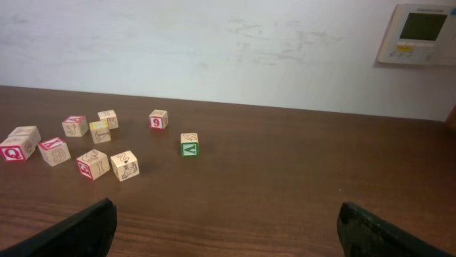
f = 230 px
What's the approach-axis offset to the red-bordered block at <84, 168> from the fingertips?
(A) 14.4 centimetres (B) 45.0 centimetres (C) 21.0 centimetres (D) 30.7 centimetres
(C)

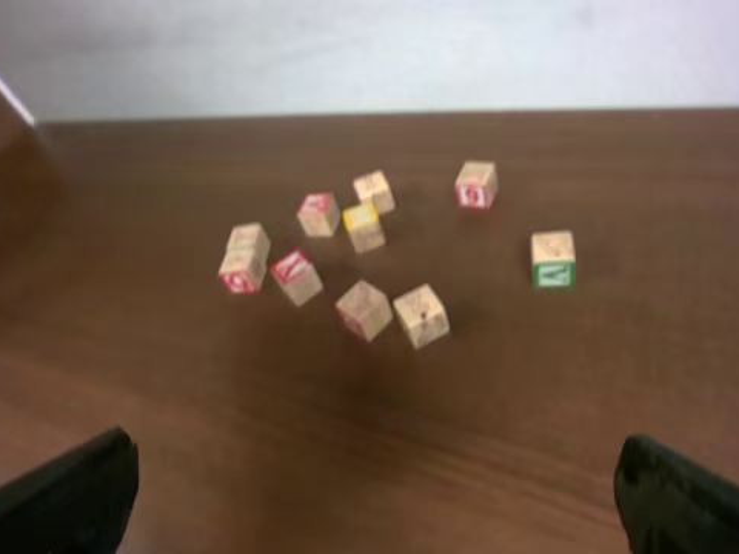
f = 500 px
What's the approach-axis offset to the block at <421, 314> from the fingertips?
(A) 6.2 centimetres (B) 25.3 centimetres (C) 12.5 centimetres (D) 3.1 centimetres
(B)

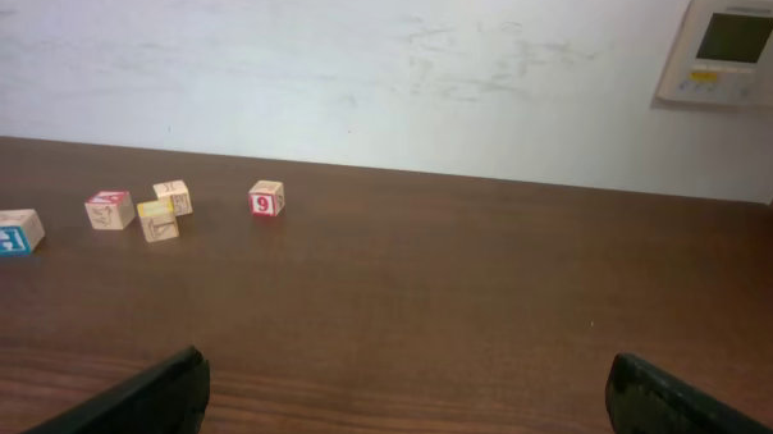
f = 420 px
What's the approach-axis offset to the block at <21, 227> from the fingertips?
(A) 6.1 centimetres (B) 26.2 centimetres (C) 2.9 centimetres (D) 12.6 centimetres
(B)

